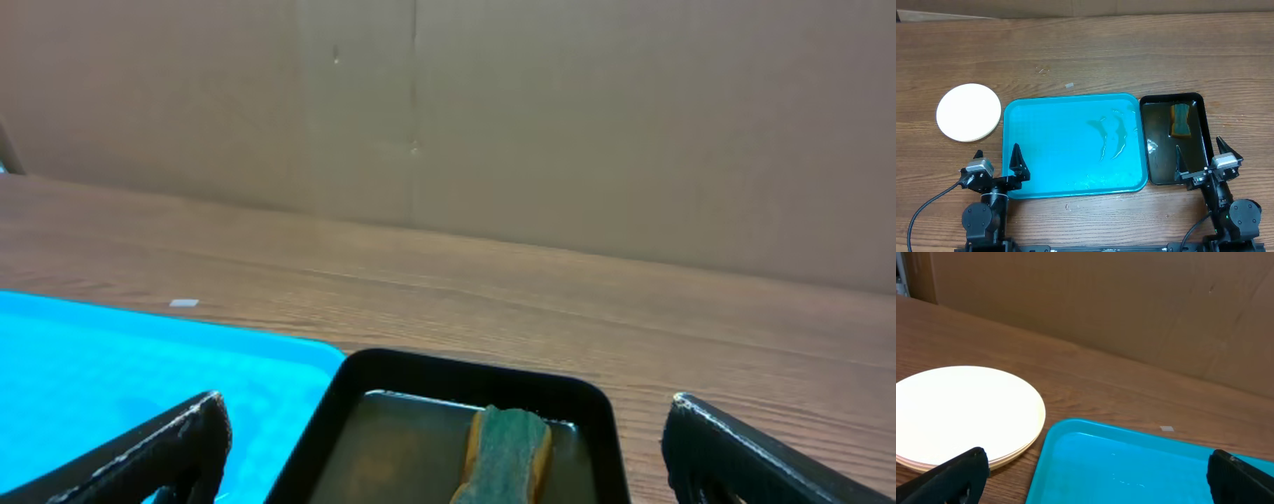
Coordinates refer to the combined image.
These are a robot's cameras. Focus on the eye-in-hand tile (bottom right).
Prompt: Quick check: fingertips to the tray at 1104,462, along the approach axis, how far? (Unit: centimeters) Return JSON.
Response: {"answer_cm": 15.2}

